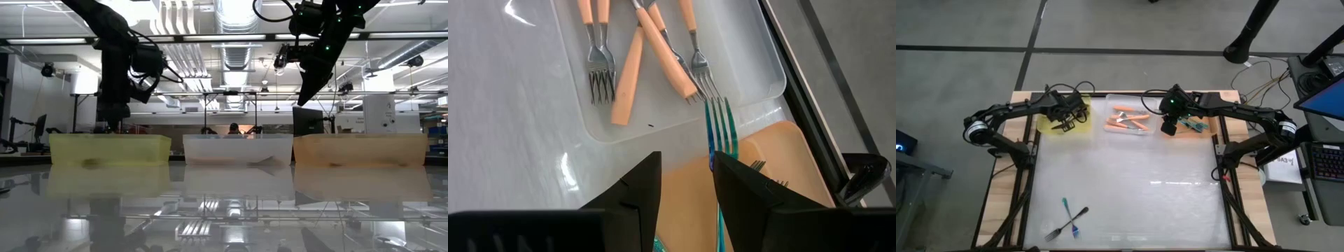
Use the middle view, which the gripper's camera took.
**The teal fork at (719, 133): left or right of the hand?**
Right

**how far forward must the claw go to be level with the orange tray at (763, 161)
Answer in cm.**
13.4 cm

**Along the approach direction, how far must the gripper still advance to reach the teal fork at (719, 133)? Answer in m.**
0.082 m

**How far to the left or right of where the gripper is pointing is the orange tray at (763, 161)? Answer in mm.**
95 mm right

